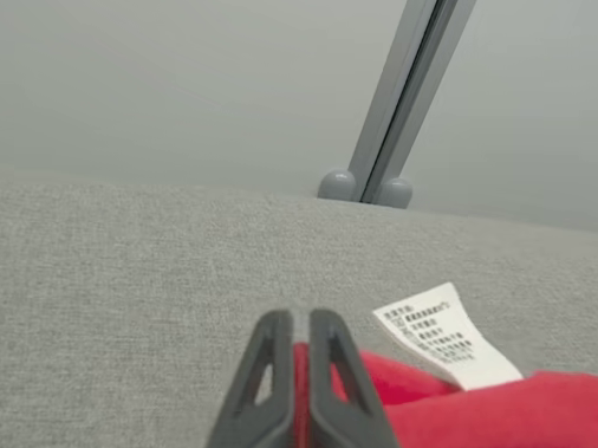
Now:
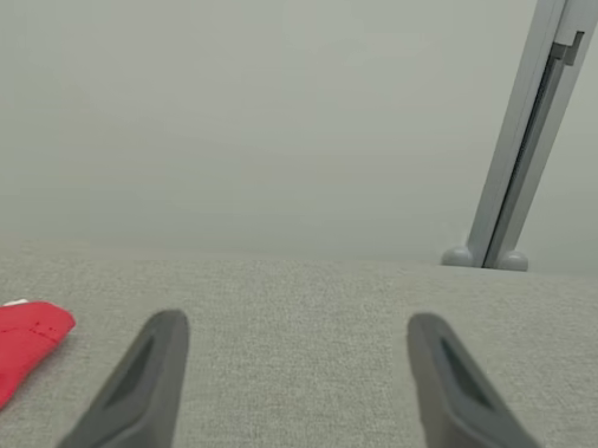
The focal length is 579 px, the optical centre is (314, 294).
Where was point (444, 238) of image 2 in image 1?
[330, 161]
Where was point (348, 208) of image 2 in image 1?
[211, 114]
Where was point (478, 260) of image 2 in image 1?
[359, 188]
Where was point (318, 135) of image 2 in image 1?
[174, 16]
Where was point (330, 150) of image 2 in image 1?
[189, 38]
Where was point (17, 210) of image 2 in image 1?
out of view
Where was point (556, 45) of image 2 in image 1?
out of view
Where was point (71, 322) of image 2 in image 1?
out of view
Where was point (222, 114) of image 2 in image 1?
out of view
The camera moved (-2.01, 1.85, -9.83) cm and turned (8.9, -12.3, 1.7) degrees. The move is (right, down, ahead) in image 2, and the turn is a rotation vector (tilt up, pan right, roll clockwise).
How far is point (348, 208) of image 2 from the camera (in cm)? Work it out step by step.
Match in image 1: (211, 114)
Lens distortion: small
Without the rotation = (211, 114) rotated by (-8.9, 12.3, -1.7) degrees = (334, 212)
Parallax in x = 334 − 348 = -14 px
Pixels from centre = 334 − 314 = 20 px
Depth = (focal length × move right − pixels from centre × move ahead) ÷ parallax = (579 × (-2.01) − 20 × (-9.83)) ÷ (-14) = (-1163.79 − (-196.6)) ÷ (-14) = -967.19 ÷ (-14) = 69.1 cm
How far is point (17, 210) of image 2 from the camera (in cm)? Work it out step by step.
Match in image 1: out of view, so can't triangulate
Estimated depth ≈ 68.7 cm
